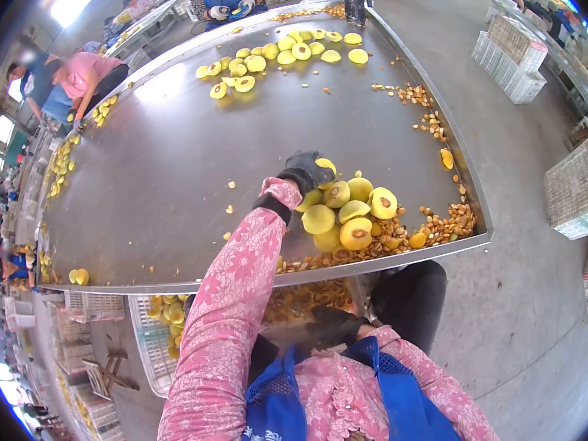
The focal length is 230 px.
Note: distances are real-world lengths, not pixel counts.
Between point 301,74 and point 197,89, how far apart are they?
1.263 feet

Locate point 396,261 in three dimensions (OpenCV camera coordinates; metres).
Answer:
(0.181, 0.072, 0.366)

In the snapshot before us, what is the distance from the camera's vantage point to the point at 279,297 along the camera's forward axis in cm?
75.7

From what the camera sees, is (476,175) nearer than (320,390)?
No

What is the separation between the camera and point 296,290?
735 mm

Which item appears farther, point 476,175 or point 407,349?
point 476,175

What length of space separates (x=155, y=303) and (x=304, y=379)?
75.7cm

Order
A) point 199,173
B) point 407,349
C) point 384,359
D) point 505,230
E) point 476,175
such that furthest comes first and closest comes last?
point 505,230, point 199,173, point 476,175, point 407,349, point 384,359

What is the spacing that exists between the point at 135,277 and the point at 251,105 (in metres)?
0.604

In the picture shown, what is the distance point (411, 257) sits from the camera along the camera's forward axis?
14.20 inches

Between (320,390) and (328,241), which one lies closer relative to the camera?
(320,390)

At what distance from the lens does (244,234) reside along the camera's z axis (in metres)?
0.306

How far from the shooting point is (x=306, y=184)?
1.209 ft

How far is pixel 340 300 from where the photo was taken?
69.8cm

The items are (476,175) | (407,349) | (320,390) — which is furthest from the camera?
(476,175)

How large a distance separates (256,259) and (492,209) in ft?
3.252

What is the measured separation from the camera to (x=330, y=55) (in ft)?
1.868

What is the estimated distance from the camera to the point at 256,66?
59.6cm

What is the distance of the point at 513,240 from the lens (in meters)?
0.656

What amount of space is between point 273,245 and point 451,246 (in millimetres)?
320

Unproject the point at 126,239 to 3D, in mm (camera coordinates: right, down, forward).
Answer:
(-526, 56, 560)

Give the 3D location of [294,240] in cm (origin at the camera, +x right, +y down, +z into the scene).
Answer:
(0.1, 4.3, 48.5)

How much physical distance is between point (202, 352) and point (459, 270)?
0.894m
